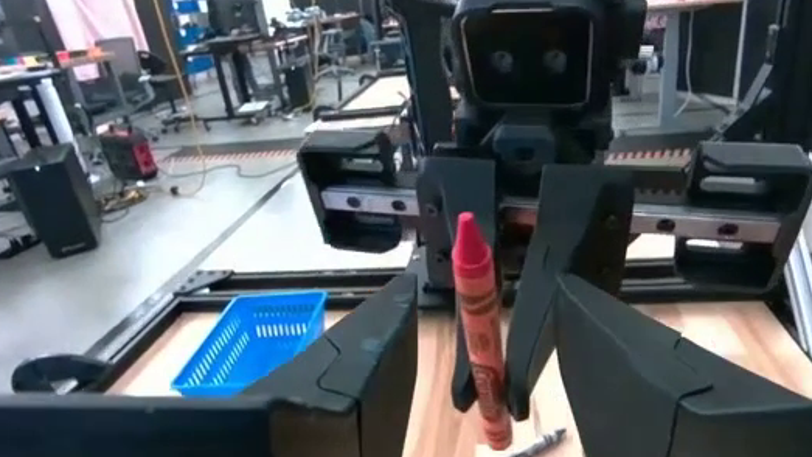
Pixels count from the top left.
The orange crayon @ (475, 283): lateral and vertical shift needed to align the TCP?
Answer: Left: 0.004 meters, up: 0.005 meters.
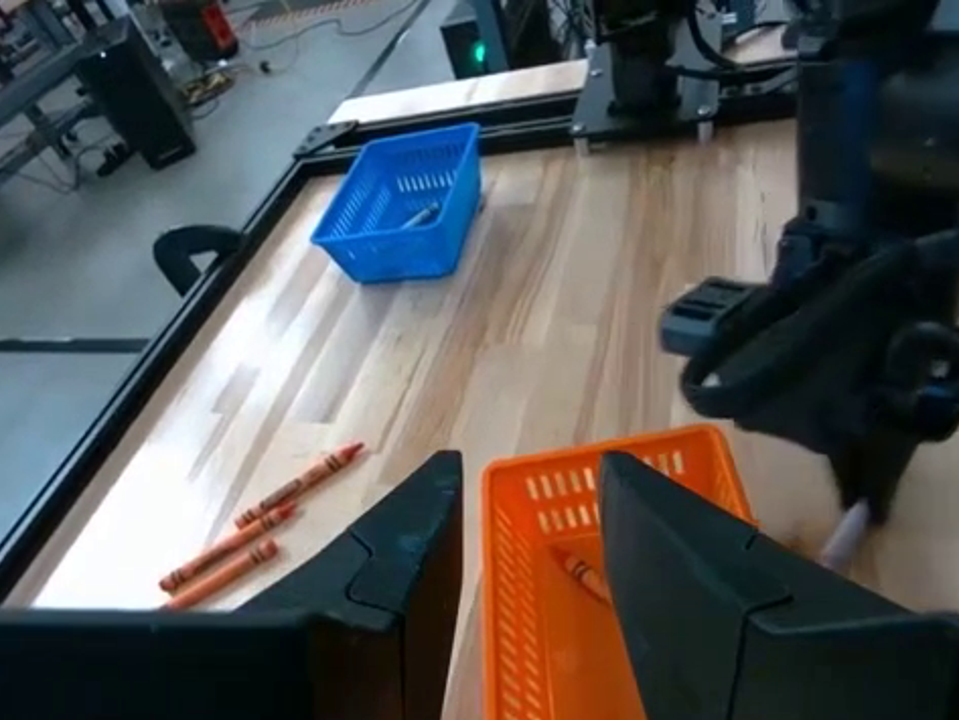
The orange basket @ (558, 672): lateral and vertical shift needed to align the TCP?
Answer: Right: 0.025 meters, down: 0.173 meters.
